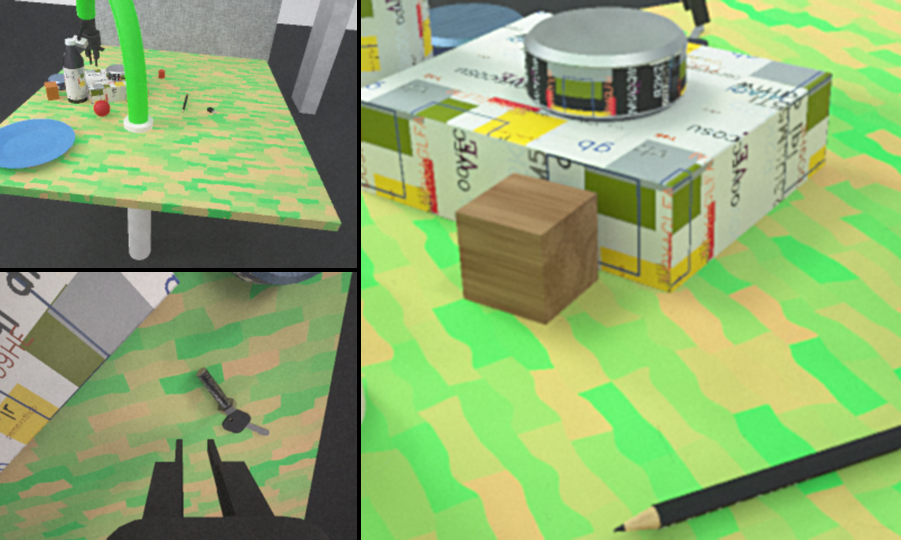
Along the viewing direction, how far away is the bolt seen at [217, 393]? Answer: 172 millimeters
Determine whether pixel [137, 385] or the key seen at [241, 423] is closer to the camera. Answer: pixel [137, 385]
How do pixel [345, 357] and pixel [208, 381] compare, which is closer to the camera? Answer: pixel [208, 381]
